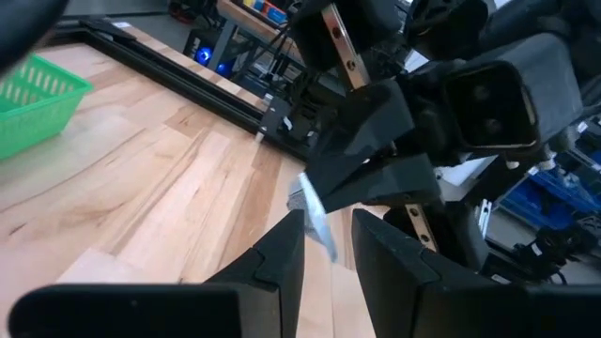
move needed by the fingertips to reach the green bin located at (42,90), gripper frame
No need to be exact. 10 in to the left; 1 in up; 8 in forward.
